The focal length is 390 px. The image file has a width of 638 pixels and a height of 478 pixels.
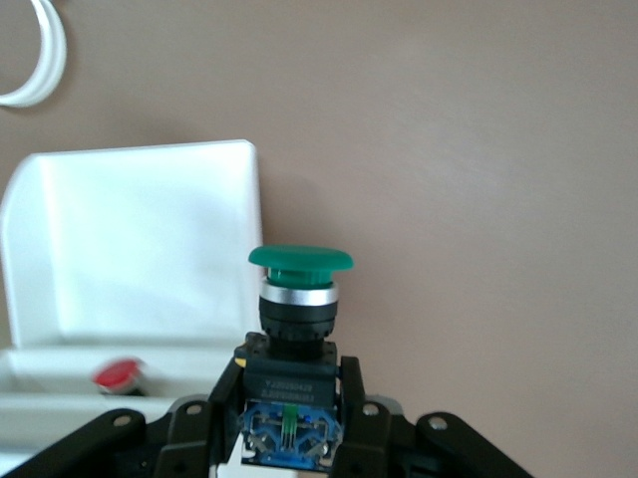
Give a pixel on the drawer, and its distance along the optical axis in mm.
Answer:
(130, 249), 445 mm

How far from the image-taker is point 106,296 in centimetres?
45.4

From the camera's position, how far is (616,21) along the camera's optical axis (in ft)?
1.37

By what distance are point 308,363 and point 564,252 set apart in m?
0.44

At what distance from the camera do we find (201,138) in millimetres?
489

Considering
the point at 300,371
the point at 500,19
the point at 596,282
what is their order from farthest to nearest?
the point at 596,282
the point at 500,19
the point at 300,371

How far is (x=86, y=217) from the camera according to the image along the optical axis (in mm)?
443

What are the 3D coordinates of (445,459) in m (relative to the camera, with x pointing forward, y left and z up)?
(0.097, -0.031, -0.056)

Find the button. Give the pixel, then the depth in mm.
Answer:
[300,298], 133 mm

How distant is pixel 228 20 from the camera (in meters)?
0.47

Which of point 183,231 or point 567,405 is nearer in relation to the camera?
point 183,231

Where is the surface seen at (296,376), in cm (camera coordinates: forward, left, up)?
(13.3, 0.9, -4.7)

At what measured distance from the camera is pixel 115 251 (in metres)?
0.45

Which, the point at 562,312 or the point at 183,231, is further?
the point at 562,312

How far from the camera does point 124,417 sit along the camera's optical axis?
0.11 m

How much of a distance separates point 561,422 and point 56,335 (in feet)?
2.08

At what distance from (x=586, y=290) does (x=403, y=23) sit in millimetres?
385

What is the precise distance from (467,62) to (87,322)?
0.54 m

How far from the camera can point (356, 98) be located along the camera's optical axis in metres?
0.46
